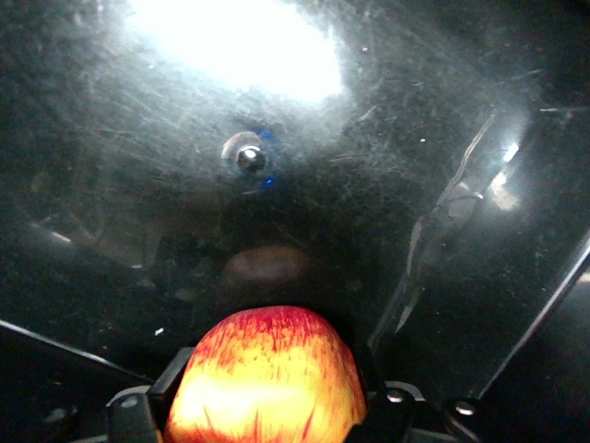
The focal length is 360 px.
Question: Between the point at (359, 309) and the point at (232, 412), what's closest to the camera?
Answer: The point at (232, 412)

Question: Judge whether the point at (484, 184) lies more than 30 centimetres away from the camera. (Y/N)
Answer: N

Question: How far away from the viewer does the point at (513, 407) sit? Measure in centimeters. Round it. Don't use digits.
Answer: Seventeen centimetres

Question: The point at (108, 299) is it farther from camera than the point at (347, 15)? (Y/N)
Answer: Y

